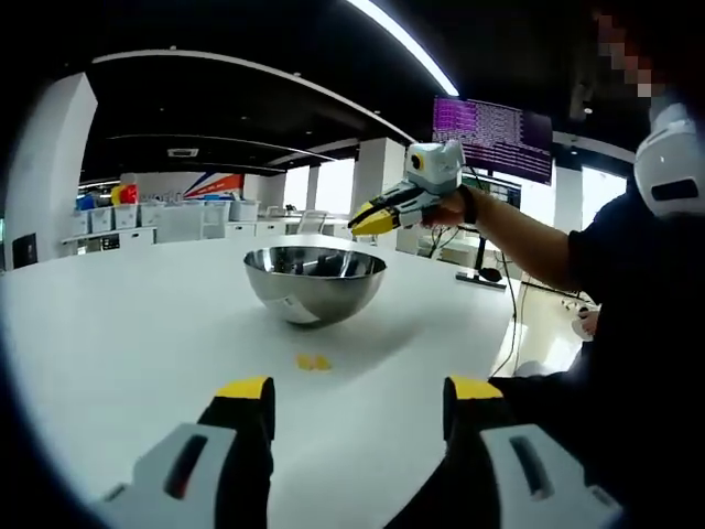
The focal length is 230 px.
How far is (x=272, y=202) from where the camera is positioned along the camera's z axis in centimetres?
593.5

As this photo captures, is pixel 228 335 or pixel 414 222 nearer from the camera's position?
pixel 228 335

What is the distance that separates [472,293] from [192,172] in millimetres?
7789

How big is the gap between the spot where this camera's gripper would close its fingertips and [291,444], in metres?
0.09

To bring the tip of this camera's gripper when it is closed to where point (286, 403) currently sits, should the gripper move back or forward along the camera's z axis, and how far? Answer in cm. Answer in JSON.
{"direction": "forward", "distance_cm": 4.3}

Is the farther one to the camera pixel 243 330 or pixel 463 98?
pixel 463 98

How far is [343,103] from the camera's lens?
308.0 cm

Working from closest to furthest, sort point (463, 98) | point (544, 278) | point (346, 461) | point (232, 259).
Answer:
point (346, 461), point (544, 278), point (232, 259), point (463, 98)

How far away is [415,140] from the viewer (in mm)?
4407

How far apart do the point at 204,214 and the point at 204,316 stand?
121.0 centimetres

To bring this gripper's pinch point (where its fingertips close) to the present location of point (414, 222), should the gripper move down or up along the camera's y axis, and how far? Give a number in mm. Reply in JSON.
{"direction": "up", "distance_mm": 117}

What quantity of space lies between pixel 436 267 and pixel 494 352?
55.4 centimetres

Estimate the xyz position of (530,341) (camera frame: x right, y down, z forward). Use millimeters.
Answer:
(1722, 728, 1812)

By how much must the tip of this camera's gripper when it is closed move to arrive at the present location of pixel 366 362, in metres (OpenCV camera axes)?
(0.009, 0.053, 0.121)

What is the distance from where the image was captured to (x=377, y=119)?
3.49 metres

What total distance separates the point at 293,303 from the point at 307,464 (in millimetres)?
164

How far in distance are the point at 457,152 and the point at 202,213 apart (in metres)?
1.42

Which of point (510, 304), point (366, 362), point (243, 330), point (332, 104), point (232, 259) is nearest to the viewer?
point (366, 362)

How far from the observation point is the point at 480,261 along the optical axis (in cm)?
105.9

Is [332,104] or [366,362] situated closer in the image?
[366,362]

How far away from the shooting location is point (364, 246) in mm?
1143

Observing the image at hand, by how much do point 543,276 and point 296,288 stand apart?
1.225 feet

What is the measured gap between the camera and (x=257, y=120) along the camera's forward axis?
3.52m

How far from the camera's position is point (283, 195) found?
231.15 inches

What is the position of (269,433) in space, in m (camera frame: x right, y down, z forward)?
(-0.039, 0.071, 0.076)

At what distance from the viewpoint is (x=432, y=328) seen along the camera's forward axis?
338mm

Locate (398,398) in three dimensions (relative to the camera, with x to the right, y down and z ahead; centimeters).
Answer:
(3.5, 11.9, 19.0)
